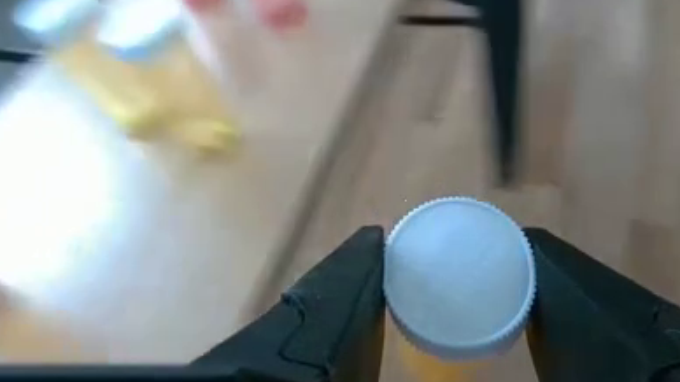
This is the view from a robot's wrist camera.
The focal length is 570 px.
1. which of the white cap at (396, 286) and pixel (374, 25) does the camera see from farther away
pixel (374, 25)
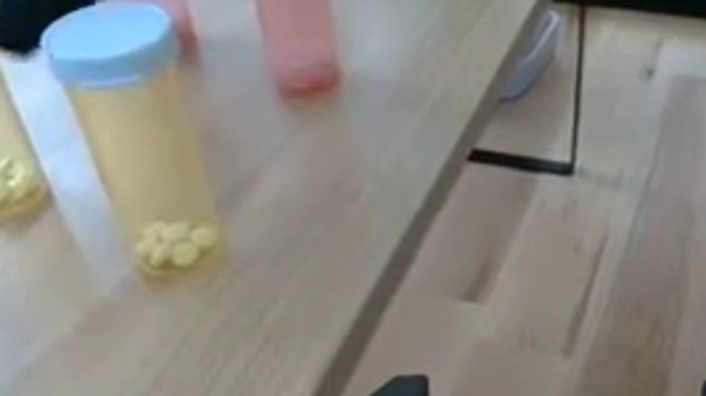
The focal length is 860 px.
2. which of pixel (485, 299) and pixel (247, 17) does the camera see from farther away
pixel (485, 299)
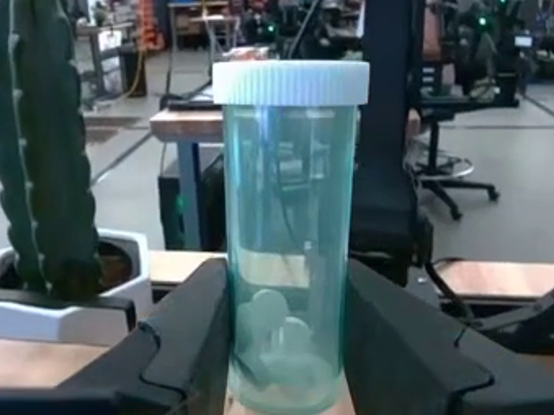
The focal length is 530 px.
3. which of the green bottle at (286, 231) and pixel (427, 231) does the camera see from farther away
pixel (427, 231)
